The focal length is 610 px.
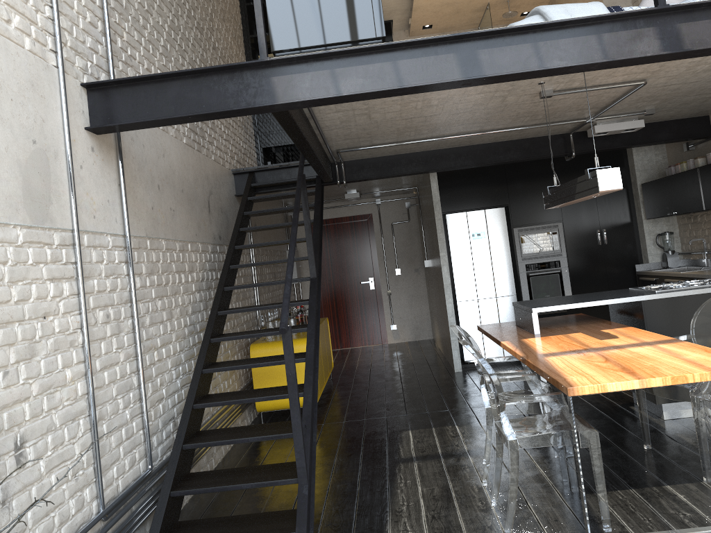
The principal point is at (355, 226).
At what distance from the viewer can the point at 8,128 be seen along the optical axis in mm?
2482

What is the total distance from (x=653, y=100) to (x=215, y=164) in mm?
3886

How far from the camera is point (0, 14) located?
2.53 metres

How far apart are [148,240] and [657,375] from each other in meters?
2.94

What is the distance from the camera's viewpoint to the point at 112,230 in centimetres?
334

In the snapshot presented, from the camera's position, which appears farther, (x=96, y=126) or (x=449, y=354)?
(x=449, y=354)

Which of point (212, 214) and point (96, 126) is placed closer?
point (96, 126)

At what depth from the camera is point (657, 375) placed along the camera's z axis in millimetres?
2818

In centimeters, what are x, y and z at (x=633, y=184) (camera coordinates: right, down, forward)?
(333, -50, 735)

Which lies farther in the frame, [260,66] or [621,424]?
[621,424]

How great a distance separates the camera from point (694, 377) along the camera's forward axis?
2.77 meters

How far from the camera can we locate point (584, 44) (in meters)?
3.13

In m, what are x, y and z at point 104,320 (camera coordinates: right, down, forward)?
(-1.27, 0.48, 3.12)

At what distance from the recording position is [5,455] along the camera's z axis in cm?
223

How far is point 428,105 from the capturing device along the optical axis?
4.44m

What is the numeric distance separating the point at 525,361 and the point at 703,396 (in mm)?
934

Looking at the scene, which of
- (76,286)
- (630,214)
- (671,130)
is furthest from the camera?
(630,214)

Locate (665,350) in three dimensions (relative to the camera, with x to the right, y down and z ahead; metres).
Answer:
(1.71, 0.68, 3.38)

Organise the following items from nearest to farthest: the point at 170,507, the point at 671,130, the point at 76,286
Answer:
1. the point at 76,286
2. the point at 170,507
3. the point at 671,130

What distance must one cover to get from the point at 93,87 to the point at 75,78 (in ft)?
0.36

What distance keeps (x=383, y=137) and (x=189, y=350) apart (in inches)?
95.5

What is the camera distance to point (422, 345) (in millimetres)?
9702

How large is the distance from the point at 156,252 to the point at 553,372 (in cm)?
250
